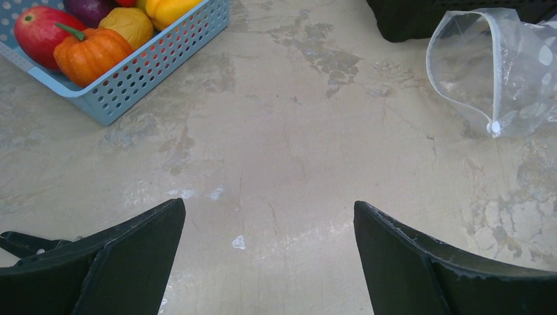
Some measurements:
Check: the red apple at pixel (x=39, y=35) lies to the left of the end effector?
yes

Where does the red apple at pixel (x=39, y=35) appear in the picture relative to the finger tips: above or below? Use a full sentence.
The red apple at pixel (x=39, y=35) appears above the finger tips in the picture.

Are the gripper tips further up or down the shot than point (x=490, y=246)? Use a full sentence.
The gripper tips are further up in the shot.

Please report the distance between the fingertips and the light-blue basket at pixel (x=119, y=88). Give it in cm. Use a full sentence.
The fingertips are 30.8 cm from the light-blue basket at pixel (x=119, y=88).

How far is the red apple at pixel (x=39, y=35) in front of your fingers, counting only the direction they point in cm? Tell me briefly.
Around 25.7 cm to go.

